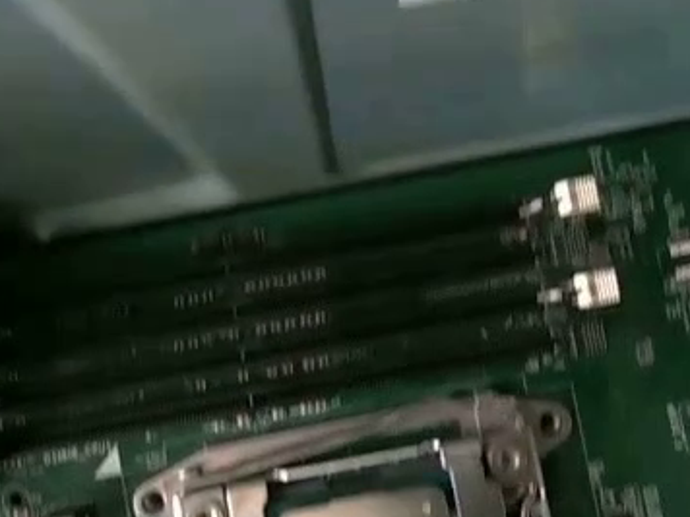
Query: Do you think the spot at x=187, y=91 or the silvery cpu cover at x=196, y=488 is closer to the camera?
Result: The spot at x=187, y=91.
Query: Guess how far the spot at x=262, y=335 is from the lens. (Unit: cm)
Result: Approx. 17.9 cm.
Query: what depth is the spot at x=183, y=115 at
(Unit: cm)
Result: Approx. 11.7 cm.
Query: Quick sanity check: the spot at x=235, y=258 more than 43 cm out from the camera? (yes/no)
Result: No.
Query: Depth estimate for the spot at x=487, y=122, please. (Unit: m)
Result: Approx. 0.155 m.
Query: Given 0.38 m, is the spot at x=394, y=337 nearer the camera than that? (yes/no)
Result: Yes.
